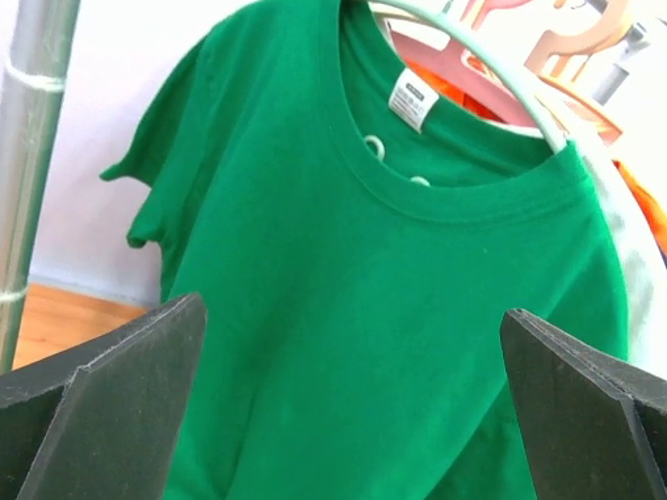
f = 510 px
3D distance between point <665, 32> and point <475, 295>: 35.8 centimetres.
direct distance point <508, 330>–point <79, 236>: 63.1 centimetres.
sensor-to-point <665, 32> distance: 45.0 centimetres.
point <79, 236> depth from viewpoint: 65.1 centimetres.
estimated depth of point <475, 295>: 28.2 centimetres.
